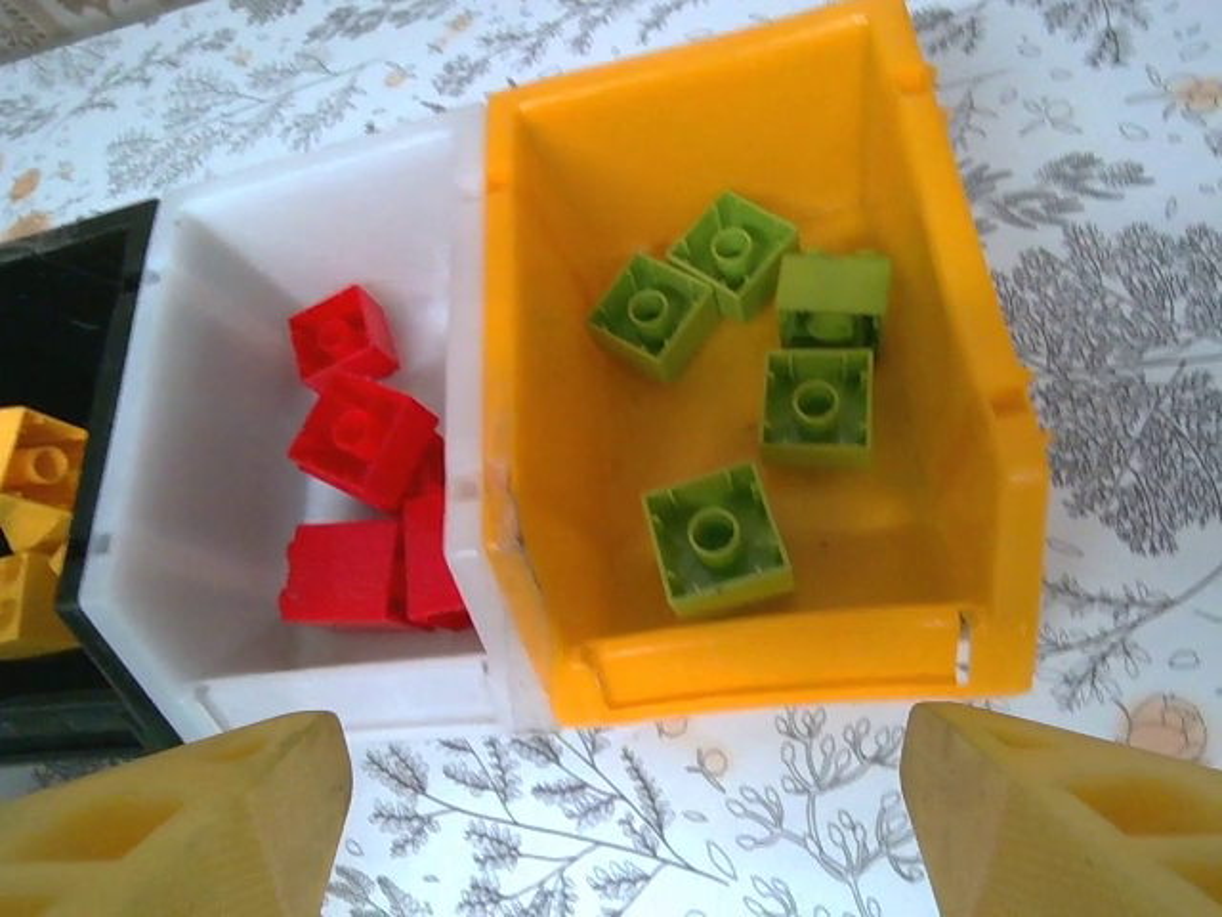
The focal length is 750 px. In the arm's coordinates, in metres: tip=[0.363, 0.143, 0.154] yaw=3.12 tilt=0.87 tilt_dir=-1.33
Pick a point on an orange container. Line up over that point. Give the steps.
Orange container: pixel (762, 660)
Where the gripper would land: (760, 754)
Error right in the image ~ 0.008 m
Error up in the image ~ 0.021 m
Image right, in the arm's axes = (cos(yaw), sin(yaw)) = (cos(3.12), sin(3.12)) = (-1.000, 0.022)
Image up, in the arm's axes = (-sin(yaw), cos(yaw)) = (-0.022, -1.000)
Move = error right * image right + error up * image up = 0.008 * (-1.000, 0.022) + 0.021 * (-0.022, -1.000) = (-0.008, -0.021) m
Target = tip + move = (0.363, 0.143) + (-0.008, -0.021) = (0.355, 0.122) m
Length of the move = sqrt((-0.008)**2 + (-0.021)**2) = 0.022 m
Already lined up (within 0.02 m)? 0.022 >= 0.02, so no
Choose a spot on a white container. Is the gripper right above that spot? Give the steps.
White container: pixel (230, 251)
Where the gripper would land: (760, 754)
Error right in the image ~ -0.163 m
Error up in the image ~ 0.167 m
Image right, in the arm's axes = (cos(yaw), sin(yaw)) = (cos(3.12), sin(3.12)) = (-1.000, 0.022)
Image up, in the arm's axes = (-sin(yaw), cos(yaw)) = (-0.022, -1.000)
Move = error right * image right + error up * image up = -0.163 * (-1.000, 0.022) + 0.167 * (-0.022, -1.000) = (0.159, -0.171) m
Target = tip + move = (0.363, 0.143) + (0.159, -0.171) = (0.522, -0.028) m
Length of the move = sqrt(0.159**2 + (-0.171)**2) = 0.233 m
Lined up (within 0.02 m)? 0.233 >= 0.02, so no
